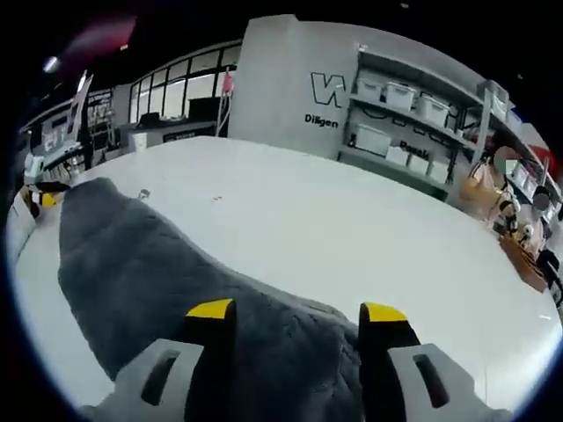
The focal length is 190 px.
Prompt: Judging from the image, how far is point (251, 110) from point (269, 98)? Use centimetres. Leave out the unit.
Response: 32.8

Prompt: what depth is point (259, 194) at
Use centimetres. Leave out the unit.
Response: 36.9

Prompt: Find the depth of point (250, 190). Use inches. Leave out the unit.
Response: 15.0

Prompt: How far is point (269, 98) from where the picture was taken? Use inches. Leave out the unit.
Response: 88.2

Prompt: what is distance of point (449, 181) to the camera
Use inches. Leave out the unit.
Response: 68.1

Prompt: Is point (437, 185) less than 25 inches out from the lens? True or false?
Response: false

